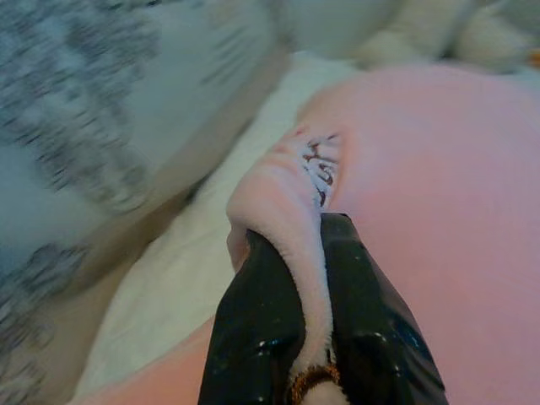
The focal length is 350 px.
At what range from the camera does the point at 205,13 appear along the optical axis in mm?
492

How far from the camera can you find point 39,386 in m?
0.263

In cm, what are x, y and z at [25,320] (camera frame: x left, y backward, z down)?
(18.6, -25.7, 8.9)

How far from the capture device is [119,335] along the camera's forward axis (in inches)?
12.53

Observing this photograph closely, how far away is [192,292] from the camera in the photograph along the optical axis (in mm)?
345

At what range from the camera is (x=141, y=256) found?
1.241 feet

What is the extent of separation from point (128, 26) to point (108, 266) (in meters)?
0.248

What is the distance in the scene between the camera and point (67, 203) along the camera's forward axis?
0.282 m

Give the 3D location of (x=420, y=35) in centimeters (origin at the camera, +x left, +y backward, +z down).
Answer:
(-40.7, -94.2, -45.9)

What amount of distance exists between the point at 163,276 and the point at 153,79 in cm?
22.2

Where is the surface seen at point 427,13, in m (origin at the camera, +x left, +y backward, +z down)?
(-0.420, -0.930, -0.514)

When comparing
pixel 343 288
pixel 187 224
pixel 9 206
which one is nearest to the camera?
pixel 343 288

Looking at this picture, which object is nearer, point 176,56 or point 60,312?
point 60,312

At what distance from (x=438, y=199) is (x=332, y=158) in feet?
0.127

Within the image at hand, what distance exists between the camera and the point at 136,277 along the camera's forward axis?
1.178 ft

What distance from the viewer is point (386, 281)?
6.6 cm

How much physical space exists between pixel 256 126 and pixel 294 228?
573 mm

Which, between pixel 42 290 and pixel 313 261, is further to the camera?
pixel 42 290

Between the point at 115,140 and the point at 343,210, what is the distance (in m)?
0.296

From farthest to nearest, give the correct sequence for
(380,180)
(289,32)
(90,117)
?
(289,32) → (90,117) → (380,180)

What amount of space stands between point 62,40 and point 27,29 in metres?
0.028

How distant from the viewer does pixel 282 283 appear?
6.3cm

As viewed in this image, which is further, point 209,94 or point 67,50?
point 209,94
